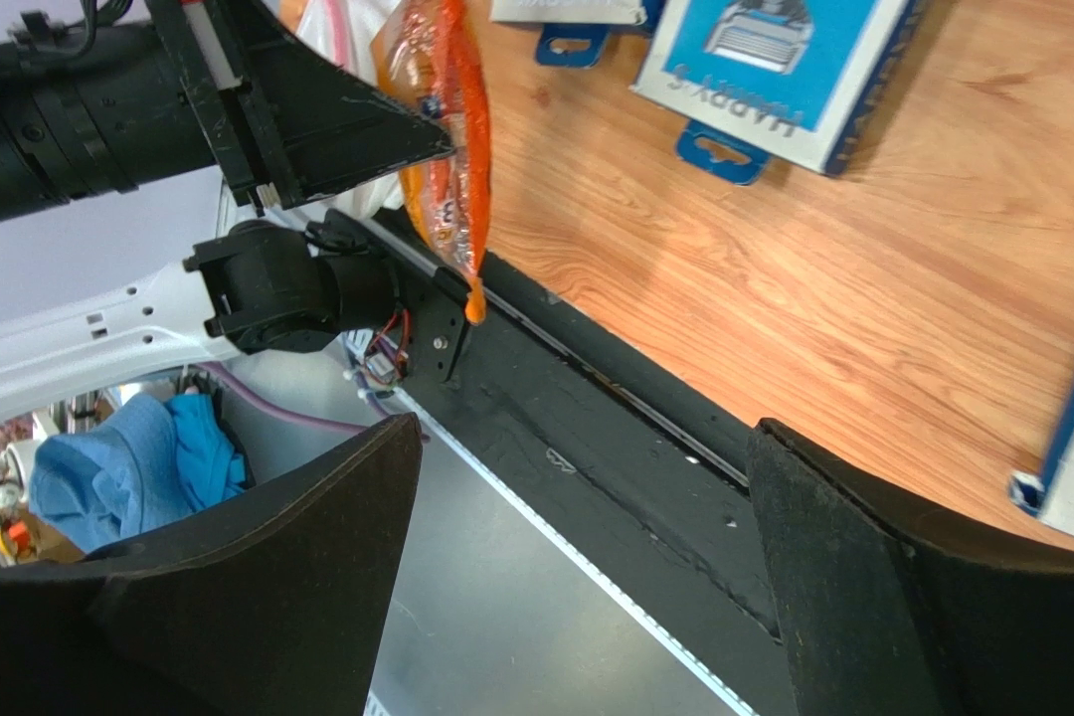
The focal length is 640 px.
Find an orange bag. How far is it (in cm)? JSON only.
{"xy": [424, 46], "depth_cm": 29.5}
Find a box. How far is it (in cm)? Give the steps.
Location: (773, 68)
Opposite edges: (633, 87), (881, 87)
Size in the image = 881 − 633 = 248 px
Physical size ≈ 12.3 cm
Distance = focal length × physical size ÷ size in the image = 640 × 12.3 ÷ 248 = 31.7 cm
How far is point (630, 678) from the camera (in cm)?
45.1
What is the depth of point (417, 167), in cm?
32.0
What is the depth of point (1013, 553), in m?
0.07
